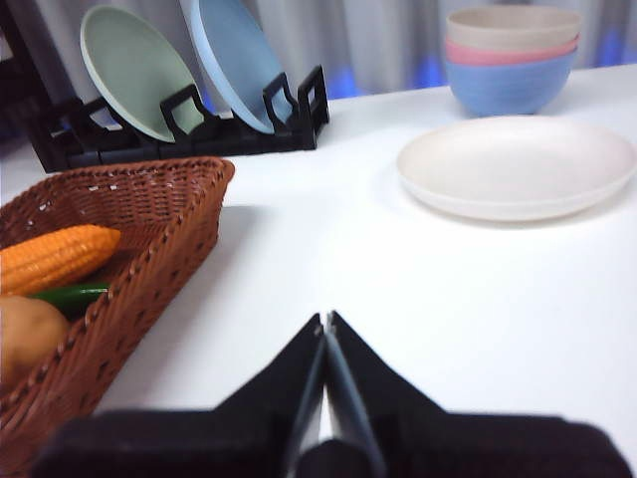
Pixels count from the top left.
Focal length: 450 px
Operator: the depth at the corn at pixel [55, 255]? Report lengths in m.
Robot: 0.326 metres.
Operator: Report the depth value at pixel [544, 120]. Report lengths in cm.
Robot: 46.3 centimetres.
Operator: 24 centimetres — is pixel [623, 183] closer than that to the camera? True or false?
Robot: False.
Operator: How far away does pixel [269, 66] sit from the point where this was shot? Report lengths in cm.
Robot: 65.1 centimetres.
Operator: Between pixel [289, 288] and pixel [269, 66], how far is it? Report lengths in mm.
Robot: 428 millimetres.
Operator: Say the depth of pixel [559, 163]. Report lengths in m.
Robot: 0.424 metres.
